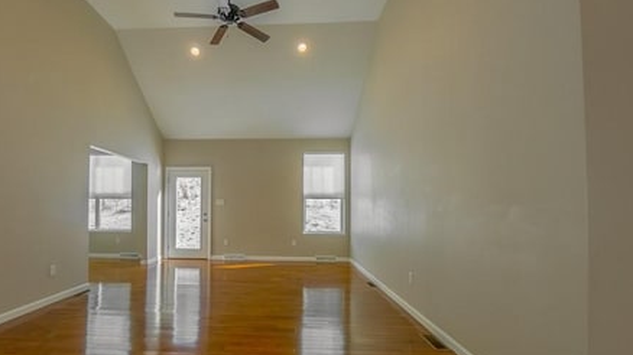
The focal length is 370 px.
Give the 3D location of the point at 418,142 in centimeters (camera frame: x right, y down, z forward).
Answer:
(90, -30, 354)

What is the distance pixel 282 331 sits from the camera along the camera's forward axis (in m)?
3.01

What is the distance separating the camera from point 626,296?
86 centimetres

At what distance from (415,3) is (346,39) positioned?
196cm

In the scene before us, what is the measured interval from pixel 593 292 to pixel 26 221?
4.15 m

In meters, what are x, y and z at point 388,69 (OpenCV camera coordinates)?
(0.83, -1.29, 4.75)

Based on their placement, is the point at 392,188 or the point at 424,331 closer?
the point at 424,331

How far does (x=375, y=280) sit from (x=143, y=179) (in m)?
4.63

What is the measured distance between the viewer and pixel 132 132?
5.83 meters

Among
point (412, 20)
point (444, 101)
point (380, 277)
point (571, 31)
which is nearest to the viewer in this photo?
point (571, 31)

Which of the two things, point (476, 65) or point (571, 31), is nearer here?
point (571, 31)

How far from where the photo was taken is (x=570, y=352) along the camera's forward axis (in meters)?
1.67

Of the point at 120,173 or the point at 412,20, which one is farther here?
the point at 120,173

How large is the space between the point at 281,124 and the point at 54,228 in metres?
4.54

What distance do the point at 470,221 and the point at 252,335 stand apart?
72.0 inches

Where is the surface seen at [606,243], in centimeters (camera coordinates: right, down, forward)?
(65, 16, 93)

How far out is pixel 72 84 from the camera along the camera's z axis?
4.11m

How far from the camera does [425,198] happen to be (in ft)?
10.9

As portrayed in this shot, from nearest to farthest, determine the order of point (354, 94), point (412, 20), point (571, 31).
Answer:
1. point (571, 31)
2. point (412, 20)
3. point (354, 94)

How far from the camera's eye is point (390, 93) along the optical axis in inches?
181

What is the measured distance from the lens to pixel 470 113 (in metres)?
2.59

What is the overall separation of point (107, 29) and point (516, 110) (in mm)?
5240

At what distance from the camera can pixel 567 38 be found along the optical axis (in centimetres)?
177
